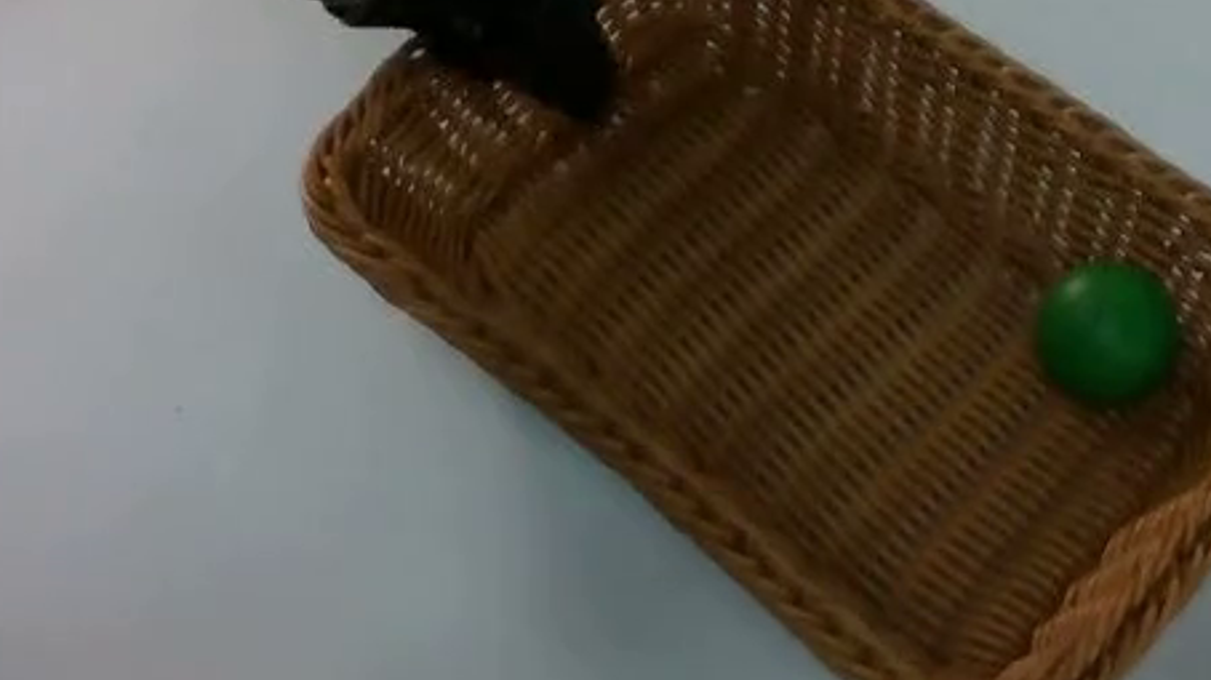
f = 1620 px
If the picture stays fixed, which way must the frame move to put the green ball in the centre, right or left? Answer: right
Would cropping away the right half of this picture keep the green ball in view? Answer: no
